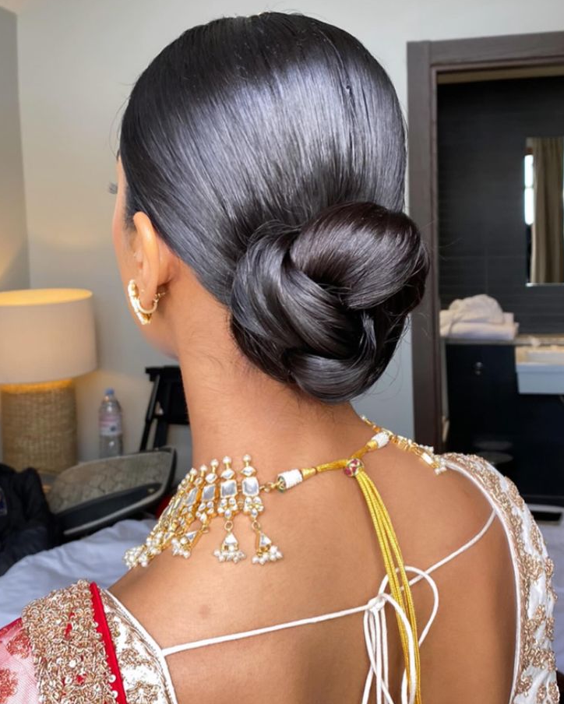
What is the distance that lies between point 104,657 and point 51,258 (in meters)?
2.76

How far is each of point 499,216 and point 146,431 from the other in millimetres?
2174

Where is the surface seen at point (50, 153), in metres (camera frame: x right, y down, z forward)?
(-0.86, -0.73, 3.05)

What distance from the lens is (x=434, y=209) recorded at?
110 inches

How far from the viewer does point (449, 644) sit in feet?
2.22

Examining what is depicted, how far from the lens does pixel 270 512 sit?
584 mm

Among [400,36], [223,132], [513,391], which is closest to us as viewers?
[223,132]

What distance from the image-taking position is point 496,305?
4069mm

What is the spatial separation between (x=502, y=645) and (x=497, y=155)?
374cm

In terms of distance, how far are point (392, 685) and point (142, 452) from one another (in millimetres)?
2194

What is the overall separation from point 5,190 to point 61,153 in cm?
25

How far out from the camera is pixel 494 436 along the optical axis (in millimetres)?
4178

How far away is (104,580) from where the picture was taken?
1.90 metres

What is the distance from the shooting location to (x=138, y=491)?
2.51m

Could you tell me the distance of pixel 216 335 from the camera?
0.60 meters

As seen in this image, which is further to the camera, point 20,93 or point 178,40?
point 20,93

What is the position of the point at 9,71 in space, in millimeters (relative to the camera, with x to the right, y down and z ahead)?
(-987, -1019, 2989)

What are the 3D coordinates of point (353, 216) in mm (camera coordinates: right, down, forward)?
(48, -92, 559)

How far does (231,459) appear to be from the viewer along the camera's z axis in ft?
1.97

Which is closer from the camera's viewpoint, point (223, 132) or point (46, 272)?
point (223, 132)

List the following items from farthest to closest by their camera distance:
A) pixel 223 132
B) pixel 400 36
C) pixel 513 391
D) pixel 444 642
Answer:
1. pixel 513 391
2. pixel 400 36
3. pixel 444 642
4. pixel 223 132

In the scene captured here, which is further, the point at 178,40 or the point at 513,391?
the point at 513,391

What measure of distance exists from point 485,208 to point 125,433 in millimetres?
2170
